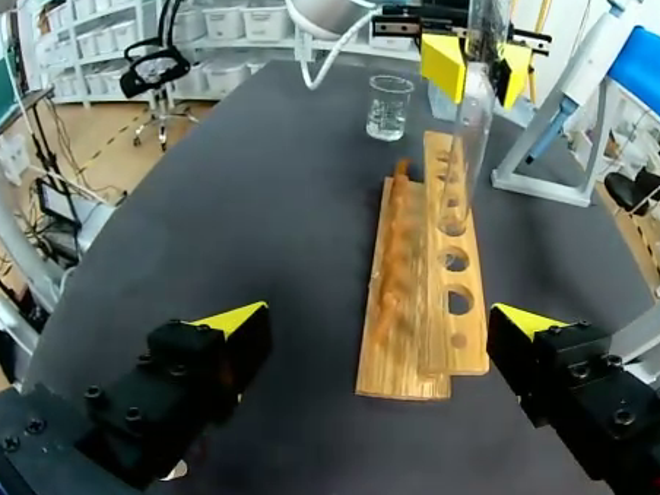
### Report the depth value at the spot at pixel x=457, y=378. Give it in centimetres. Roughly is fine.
The depth is 21 cm.

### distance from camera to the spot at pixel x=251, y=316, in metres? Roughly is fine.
Approximately 0.11 m.

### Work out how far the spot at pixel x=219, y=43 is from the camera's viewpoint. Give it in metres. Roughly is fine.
1.65 m from the camera.

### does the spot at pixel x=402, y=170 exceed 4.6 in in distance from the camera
yes

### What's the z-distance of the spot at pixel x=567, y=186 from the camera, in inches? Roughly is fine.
It's about 15 in away.

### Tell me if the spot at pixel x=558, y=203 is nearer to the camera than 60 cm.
yes

